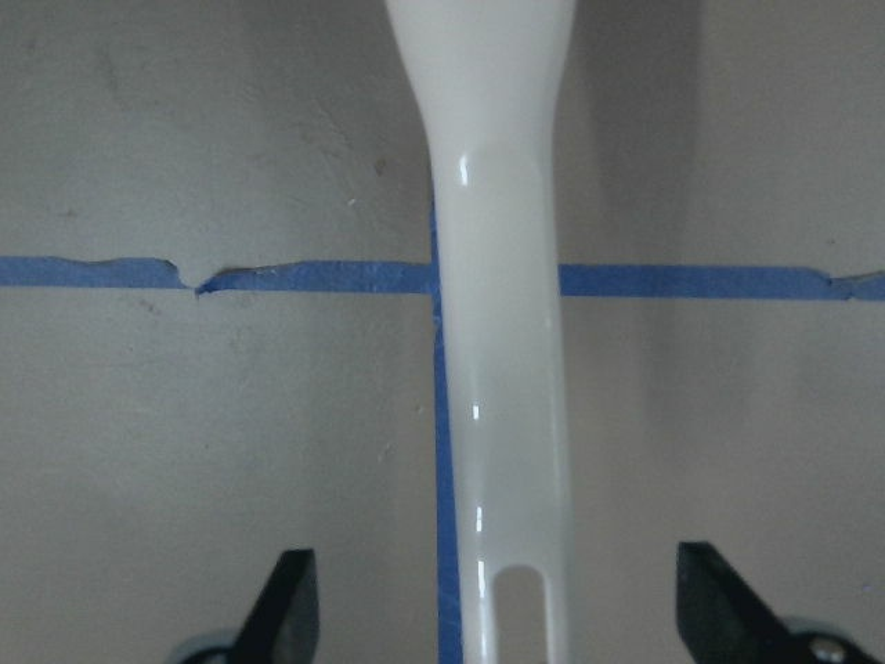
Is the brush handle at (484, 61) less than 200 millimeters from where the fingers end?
Yes.
